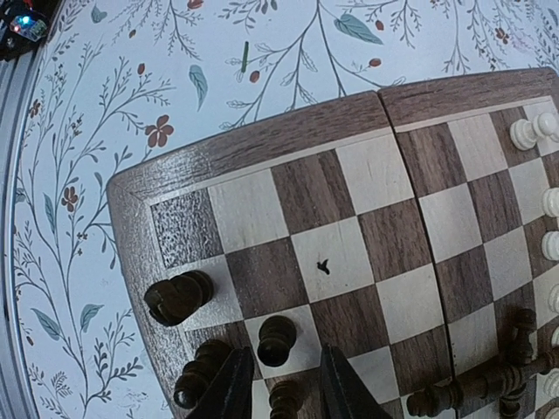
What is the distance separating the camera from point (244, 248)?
12.7cm

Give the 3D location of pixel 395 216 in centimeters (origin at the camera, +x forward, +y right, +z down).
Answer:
(12.3, 5.0, 0.4)

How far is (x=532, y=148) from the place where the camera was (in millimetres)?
122

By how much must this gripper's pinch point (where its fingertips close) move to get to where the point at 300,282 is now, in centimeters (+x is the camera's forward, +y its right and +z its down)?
(3.1, 0.7, -2.0)

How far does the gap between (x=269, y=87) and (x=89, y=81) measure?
13.2 cm

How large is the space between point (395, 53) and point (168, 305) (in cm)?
17.8

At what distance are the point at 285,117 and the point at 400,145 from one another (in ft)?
0.177

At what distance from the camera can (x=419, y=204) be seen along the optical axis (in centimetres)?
12.3

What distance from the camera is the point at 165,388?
12.5 centimetres

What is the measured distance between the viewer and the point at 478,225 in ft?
0.395

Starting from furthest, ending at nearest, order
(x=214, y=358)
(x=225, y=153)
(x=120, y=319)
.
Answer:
(x=120, y=319) > (x=225, y=153) > (x=214, y=358)

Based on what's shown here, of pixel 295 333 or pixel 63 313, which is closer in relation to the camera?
pixel 295 333

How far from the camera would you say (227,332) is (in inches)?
4.91

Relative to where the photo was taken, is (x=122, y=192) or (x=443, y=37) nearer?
(x=122, y=192)

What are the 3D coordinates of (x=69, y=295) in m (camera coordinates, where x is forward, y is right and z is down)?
(0.157, -0.139, 0.058)

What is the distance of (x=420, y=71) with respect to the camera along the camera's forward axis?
0.507ft

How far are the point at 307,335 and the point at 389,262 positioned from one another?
0.048 meters

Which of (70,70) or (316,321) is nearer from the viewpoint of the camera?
(316,321)

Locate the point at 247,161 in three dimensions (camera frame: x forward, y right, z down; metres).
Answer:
(0.130, -0.015, -0.020)

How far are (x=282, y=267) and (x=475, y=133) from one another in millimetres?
115

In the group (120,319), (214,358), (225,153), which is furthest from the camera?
(120,319)

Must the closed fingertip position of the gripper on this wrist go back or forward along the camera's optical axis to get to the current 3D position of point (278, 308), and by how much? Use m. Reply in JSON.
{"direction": "forward", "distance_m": 0.030}

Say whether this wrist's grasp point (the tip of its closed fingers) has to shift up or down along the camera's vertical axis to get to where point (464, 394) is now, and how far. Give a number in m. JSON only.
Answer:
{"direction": "down", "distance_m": 0.033}

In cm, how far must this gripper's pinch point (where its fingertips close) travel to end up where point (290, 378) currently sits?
3.8

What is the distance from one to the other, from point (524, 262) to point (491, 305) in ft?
0.099

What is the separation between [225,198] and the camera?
0.424ft

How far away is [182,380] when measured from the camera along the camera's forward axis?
0.291 feet
